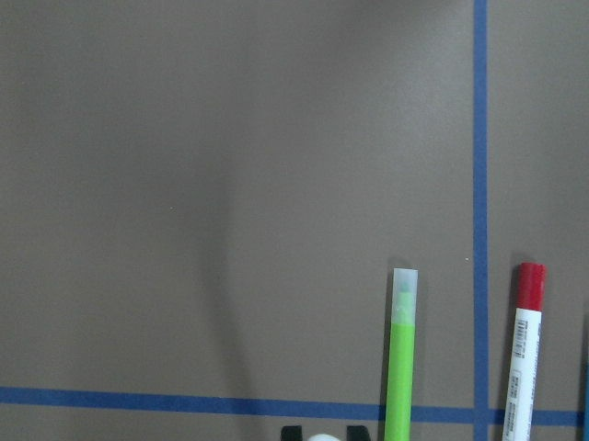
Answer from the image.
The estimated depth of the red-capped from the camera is 285 mm.
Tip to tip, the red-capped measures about 31 mm.
